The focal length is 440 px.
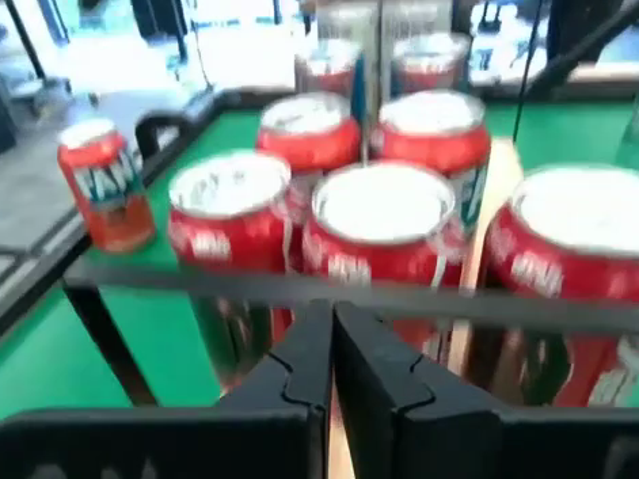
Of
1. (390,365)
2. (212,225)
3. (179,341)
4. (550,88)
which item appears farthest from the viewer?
(550,88)

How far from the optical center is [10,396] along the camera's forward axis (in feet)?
1.046

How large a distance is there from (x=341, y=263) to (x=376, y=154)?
0.334 ft

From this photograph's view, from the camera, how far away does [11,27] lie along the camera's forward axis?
415.8cm

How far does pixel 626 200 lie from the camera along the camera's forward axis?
0.160 metres

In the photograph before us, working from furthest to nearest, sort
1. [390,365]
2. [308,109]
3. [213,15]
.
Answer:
[213,15] → [308,109] → [390,365]

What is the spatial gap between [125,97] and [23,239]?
226.4 centimetres

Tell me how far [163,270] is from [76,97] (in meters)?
4.865

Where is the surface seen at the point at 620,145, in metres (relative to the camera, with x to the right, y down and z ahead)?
(0.375, -0.117, 0.573)

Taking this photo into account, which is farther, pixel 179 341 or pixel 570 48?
pixel 570 48

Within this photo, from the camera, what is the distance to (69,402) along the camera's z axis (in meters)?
0.313

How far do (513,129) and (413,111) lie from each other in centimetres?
44.8

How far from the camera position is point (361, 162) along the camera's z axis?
26.6 cm

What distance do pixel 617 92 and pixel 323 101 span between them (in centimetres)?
61.0

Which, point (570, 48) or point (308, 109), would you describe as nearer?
point (308, 109)

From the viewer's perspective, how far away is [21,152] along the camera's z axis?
10.437 ft

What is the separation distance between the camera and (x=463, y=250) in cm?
17.3

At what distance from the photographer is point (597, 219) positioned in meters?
0.151

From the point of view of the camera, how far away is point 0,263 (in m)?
2.011

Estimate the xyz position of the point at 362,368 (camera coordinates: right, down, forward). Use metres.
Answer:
(0.007, 0.022, 0.077)

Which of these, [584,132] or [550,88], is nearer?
[584,132]

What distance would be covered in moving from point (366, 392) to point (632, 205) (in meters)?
0.134

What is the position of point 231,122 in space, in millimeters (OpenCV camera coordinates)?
(-151, -198, 738)
